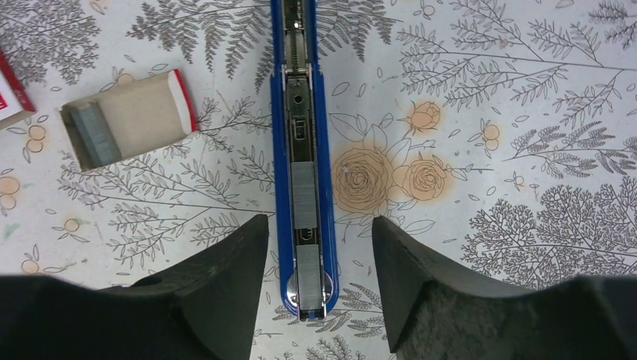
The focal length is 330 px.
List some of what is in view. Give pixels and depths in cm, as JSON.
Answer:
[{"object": "open stapler", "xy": [304, 112], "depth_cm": 16.9}, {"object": "tray", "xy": [128, 120], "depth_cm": 19.2}]

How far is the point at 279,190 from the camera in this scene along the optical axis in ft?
0.615

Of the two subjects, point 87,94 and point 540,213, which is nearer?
point 87,94

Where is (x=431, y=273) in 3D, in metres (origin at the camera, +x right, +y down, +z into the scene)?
(0.028, 0.023, 0.082)

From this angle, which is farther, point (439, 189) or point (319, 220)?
point (439, 189)

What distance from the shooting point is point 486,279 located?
78 mm

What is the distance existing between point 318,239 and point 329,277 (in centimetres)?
2.4

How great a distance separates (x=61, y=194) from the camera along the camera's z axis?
0.638 feet

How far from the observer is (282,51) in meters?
0.168

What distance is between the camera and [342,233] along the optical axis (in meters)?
0.206

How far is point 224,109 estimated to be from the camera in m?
0.196

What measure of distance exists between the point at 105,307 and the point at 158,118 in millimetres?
173

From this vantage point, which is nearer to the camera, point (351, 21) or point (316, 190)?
point (316, 190)

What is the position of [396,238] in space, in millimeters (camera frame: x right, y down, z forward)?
(25, 19, 111)

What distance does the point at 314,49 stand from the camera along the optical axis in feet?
0.562

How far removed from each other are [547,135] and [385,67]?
0.114 m

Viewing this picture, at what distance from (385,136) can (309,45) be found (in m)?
0.071

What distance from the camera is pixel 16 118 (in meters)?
0.185
